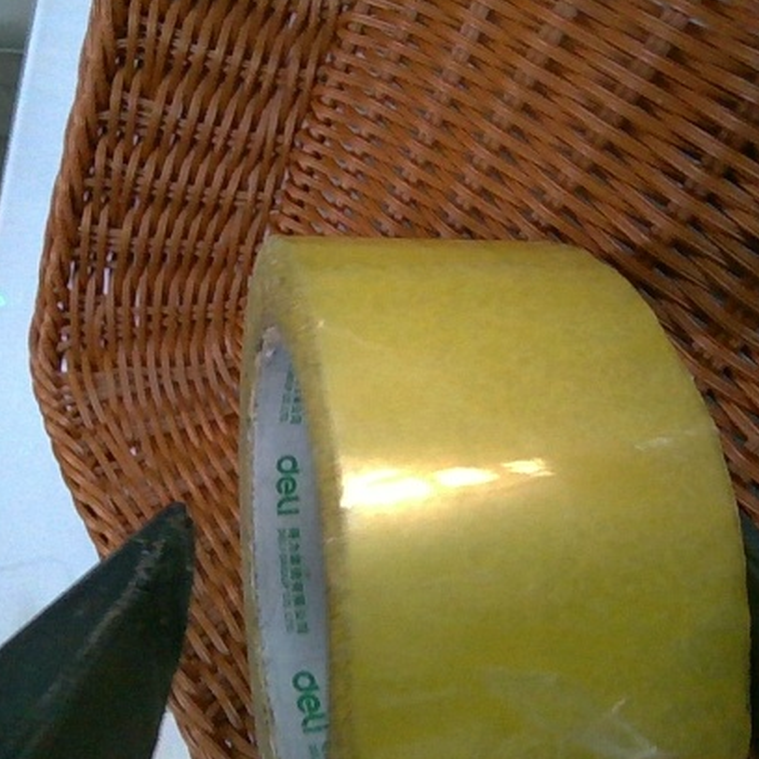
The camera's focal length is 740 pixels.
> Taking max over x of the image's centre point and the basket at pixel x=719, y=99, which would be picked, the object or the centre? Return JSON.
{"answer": "the object"}
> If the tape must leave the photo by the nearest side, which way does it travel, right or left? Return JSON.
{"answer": "right"}
